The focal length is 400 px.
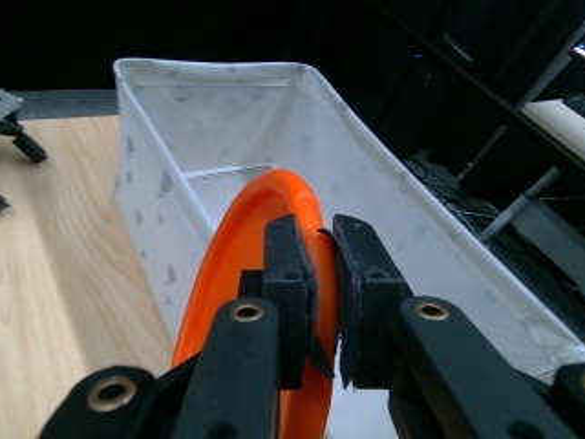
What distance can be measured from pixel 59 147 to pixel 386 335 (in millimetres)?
599

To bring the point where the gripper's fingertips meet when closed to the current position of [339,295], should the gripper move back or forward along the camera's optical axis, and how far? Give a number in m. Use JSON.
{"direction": "back", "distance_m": 0.020}

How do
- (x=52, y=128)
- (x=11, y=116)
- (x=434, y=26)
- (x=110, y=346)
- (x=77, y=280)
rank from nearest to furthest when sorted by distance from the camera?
(x=110, y=346), (x=77, y=280), (x=11, y=116), (x=52, y=128), (x=434, y=26)

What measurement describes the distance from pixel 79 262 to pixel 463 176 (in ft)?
6.66

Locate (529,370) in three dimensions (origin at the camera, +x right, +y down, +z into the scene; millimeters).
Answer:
(237, 151, 401)

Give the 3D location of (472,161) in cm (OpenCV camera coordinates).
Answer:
(91.8, -29.4, 204.5)

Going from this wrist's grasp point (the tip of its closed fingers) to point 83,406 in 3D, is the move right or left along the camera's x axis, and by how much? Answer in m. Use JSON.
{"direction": "left", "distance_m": 0.035}

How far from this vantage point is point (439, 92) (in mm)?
1790

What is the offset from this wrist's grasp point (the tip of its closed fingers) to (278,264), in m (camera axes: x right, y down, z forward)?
(-0.009, 0.003, -0.025)

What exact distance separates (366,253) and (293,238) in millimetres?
20

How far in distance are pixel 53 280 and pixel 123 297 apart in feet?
0.25

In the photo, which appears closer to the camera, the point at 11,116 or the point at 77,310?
the point at 77,310

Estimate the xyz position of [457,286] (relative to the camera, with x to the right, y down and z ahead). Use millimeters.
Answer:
(187, 76, 454)

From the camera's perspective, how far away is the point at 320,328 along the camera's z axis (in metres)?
0.09

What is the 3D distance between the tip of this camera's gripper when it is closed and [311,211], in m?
0.03

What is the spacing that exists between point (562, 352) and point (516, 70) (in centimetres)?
155.0

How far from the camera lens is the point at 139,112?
1.174ft

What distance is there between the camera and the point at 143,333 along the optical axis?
423mm

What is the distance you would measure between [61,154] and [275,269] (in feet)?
1.87

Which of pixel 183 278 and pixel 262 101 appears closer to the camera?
pixel 183 278

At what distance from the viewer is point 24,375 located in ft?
1.18

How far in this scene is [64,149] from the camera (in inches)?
21.80

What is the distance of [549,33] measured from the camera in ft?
4.84

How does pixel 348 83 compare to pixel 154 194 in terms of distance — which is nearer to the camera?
pixel 154 194

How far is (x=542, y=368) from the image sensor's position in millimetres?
390

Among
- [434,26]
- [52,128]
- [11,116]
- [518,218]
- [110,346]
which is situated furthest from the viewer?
[518,218]

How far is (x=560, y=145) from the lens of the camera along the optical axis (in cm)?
99.3
